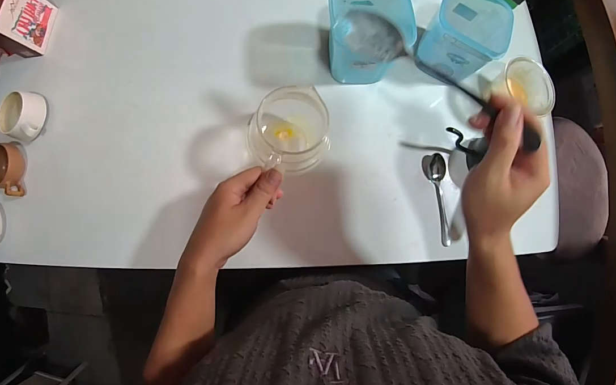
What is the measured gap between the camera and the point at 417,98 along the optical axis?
0.505 meters

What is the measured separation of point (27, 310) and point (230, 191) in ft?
6.454

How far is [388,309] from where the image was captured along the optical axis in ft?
1.131

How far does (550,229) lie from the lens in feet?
1.627

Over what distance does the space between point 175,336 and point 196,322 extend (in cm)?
2.8

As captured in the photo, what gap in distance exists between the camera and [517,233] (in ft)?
1.607

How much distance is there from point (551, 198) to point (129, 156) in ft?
2.343

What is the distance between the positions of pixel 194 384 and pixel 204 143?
14.19 inches

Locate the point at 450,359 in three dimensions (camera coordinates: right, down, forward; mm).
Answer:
(112, 126, 231)

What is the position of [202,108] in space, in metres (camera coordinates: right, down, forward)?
(-0.160, -0.130, 0.509)

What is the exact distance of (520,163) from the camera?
233 mm

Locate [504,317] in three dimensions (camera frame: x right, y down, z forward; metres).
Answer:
(0.201, 0.122, 0.295)

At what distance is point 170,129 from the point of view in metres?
0.509

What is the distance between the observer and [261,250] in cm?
48.8

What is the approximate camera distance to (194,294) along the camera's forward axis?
0.330 meters

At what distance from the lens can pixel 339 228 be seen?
494 mm
